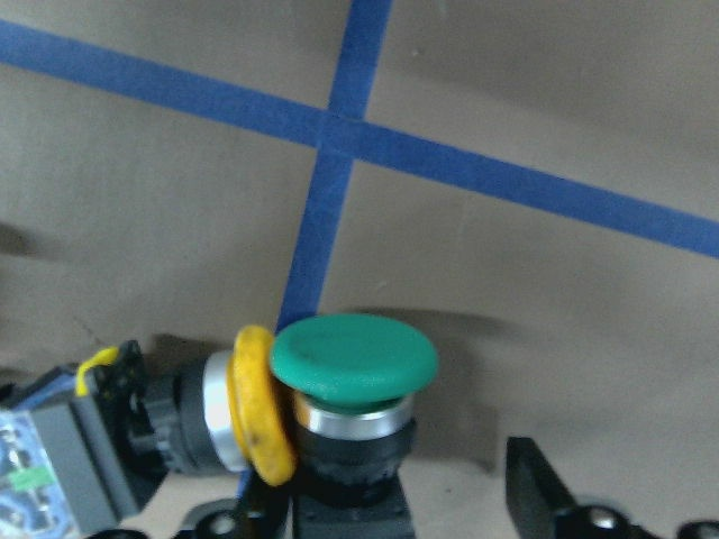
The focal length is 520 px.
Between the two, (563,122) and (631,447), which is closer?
(563,122)

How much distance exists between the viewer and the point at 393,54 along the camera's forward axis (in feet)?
0.482

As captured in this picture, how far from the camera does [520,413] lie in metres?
0.171

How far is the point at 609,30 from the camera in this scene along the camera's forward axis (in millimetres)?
149

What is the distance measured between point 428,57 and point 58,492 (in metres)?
0.153

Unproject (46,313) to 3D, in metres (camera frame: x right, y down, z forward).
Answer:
(-0.096, 0.014, 0.156)

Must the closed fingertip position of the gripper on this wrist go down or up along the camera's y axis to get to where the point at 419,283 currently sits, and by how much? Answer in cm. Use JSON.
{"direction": "up", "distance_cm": 5.4}

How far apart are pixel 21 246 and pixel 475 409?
0.148 meters

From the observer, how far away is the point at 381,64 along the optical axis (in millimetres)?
147

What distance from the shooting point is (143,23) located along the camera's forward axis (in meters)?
0.142

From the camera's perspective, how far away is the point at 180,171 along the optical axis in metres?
0.150

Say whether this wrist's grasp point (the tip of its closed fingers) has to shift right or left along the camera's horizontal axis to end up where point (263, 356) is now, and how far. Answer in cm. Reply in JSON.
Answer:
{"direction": "left", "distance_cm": 3.7}

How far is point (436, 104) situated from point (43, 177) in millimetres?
115

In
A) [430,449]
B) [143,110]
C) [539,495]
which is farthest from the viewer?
[430,449]

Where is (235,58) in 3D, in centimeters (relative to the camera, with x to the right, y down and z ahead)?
(-3.6, -5.9, 14.5)

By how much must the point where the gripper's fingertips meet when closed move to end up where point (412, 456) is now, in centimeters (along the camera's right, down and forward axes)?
(0.4, 0.4, 1.1)

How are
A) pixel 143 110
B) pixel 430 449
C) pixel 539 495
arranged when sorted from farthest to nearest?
pixel 430 449 → pixel 143 110 → pixel 539 495

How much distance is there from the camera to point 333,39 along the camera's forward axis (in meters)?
0.145

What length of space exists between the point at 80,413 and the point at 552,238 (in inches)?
5.47

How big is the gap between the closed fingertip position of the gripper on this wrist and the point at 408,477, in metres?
0.017

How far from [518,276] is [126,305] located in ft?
0.395

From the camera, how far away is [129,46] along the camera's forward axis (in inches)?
5.63

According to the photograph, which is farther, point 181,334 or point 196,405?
point 181,334

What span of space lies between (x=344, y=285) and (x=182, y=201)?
54 millimetres

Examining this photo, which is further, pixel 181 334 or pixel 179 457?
pixel 181 334

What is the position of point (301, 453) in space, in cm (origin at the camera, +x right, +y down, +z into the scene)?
(-1.6, 4.6, 13.0)

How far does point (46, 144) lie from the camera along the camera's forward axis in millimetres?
147
